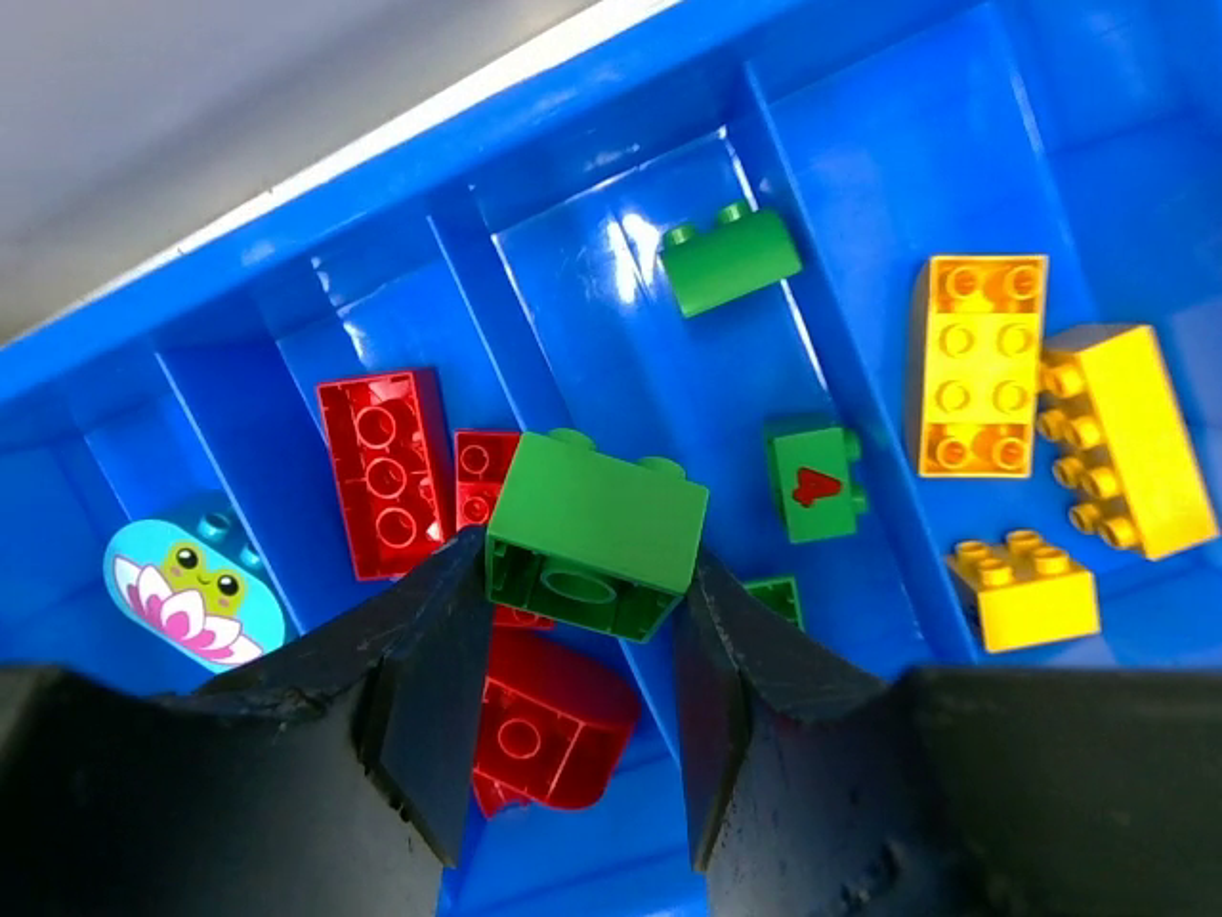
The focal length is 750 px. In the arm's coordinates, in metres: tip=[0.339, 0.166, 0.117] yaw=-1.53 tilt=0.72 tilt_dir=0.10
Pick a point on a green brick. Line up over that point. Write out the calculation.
Green brick: at (592, 530)
Spot straight below the gripper: (580, 549)
Gap right in the image ≈ 0.005 m
Gap up in the image ≈ 0.013 m
Image right, in the arm's axes = (cos(yaw), sin(yaw)) = (cos(-1.53), sin(-1.53)) = (0.041, -0.999)
Image up, in the arm's axes = (-sin(yaw), cos(yaw)) = (0.999, 0.041)
Move = gap right * image right + gap up * image up = 0.005 * (0.041, -0.999) + 0.013 * (0.999, 0.041) = (0.013, -0.004) m
New position = tip + move = (0.339, 0.166) + (0.013, -0.004) = (0.352, 0.162) m
Distance to move = sqrt(0.013^2 + (-0.004)^2) = 0.014 m
Already lined up (within 0.02 m)? 0.014 < 0.02, so yes
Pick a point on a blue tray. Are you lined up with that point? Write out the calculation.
Blue tray: at (909, 132)
Spot straight below the gripper: (580, 549)
Gap right in the image ≈ 0.088 m
Gap up in the image ≈ 0.102 m
Image right, in the arm's axes = (cos(yaw), sin(yaw)) = (cos(-1.53), sin(-1.53)) = (0.041, -0.999)
Image up, in the arm's axes = (-sin(yaw), cos(yaw)) = (0.999, 0.041)
Move = gap right * image right + gap up * image up = 0.088 * (0.041, -0.999) + 0.102 * (0.999, 0.041) = (0.106, -0.084) m
New position = tip + move = (0.339, 0.166) + (0.106, -0.084) = (0.445, 0.082) m
Distance to move = sqrt(0.106^2 + (-0.084)^2) = 0.135 m
Lined up (within 0.02 m)? 0.135 >= 0.02, so no
